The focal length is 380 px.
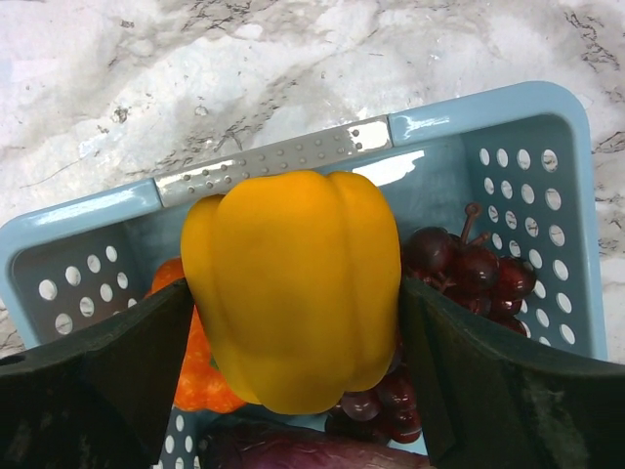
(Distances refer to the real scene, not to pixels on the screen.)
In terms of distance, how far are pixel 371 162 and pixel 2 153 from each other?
7.75 inches

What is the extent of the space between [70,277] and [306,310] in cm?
10.9

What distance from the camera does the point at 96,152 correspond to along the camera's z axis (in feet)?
0.66

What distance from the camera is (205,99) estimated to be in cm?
19.8

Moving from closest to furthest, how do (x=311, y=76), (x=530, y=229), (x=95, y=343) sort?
1. (x=95, y=343)
2. (x=530, y=229)
3. (x=311, y=76)

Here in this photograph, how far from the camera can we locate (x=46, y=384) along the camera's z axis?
6.7 centimetres

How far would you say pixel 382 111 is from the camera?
203mm

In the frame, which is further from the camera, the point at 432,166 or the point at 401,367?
the point at 432,166

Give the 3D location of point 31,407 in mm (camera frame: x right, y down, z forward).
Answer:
(-48, 29, 63)

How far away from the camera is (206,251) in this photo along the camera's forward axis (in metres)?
0.12

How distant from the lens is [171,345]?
0.12 metres

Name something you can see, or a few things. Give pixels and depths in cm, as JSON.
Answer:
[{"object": "purple eggplant", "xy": [312, 453], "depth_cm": 18.1}, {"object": "yellow pepper", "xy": [293, 284], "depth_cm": 11.4}, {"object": "light-blue basket", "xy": [273, 161], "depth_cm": 12.5}]

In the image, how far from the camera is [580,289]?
0.14m

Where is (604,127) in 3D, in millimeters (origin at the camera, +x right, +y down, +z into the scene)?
(161, -61, 211)

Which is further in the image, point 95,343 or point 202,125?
point 202,125

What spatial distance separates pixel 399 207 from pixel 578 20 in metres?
0.13

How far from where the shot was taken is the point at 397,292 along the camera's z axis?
0.14 meters

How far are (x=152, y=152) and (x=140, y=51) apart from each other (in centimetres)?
5.0
